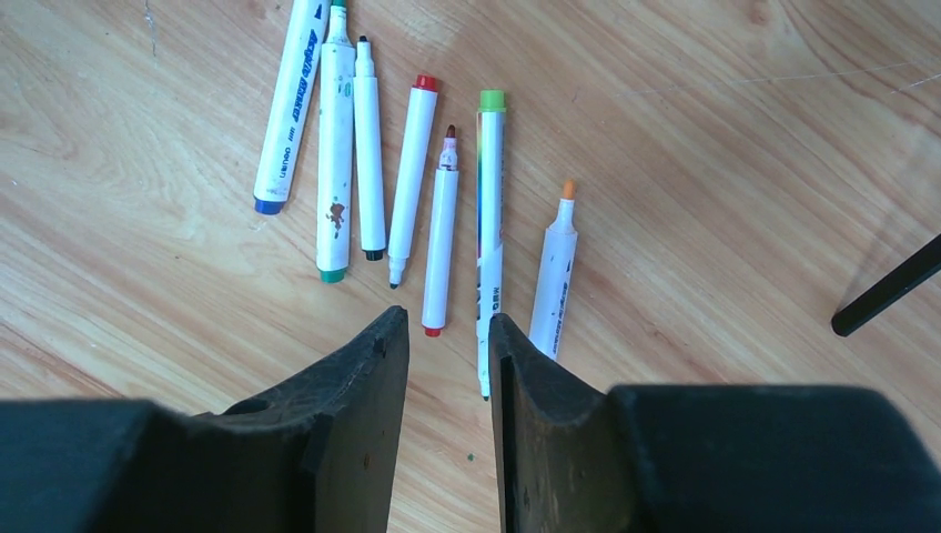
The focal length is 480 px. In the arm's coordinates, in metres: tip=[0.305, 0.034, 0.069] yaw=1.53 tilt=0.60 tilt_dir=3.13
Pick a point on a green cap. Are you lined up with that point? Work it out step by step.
Green cap: at (492, 97)
Where the gripper would land if lowered straight down: (455, 270)
Error right in the picture ≈ 0.014 m
Error up in the picture ≈ 0.069 m
Picture right, in the arm's axes = (cos(yaw), sin(yaw)) = (cos(1.53), sin(1.53)) = (0.041, 0.999)
Picture up, in the arm's axes = (-sin(yaw), cos(yaw)) = (-0.999, 0.041)
Move = error right × picture right + error up × picture up = 0.014 × (0.041, 0.999) + 0.069 × (-0.999, 0.041) = (-0.068, 0.017) m
Target = tip + move = (0.305, 0.034) + (-0.068, 0.017) = (0.237, 0.051) m
Distance to move = √((-0.068)² + 0.017²) = 0.070 m
Lined up (within 0.02 m)? 0.070 ≥ 0.02, so no
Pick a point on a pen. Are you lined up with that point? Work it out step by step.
Pen: at (445, 174)
Where the gripper would land if lowered straight down: (455, 270)
Error right in the picture ≈ -0.004 m
Error up in the picture ≈ 0.041 m
Picture right, in the arm's axes = (cos(yaw), sin(yaw)) = (cos(1.53), sin(1.53)) = (0.041, 0.999)
Picture up, in the arm's axes = (-sin(yaw), cos(yaw)) = (-0.999, 0.041)
Move = error right × picture right + error up × picture up = -0.004 × (0.041, 0.999) + 0.041 × (-0.999, 0.041) = (-0.041, -0.002) m
Target = tip + move = (0.305, 0.034) + (-0.041, -0.002) = (0.264, 0.032) m
Distance to move = √((-0.041)² + (-0.002)²) = 0.041 m
Lined up (within 0.02 m)? 0.041 ≥ 0.02, so no
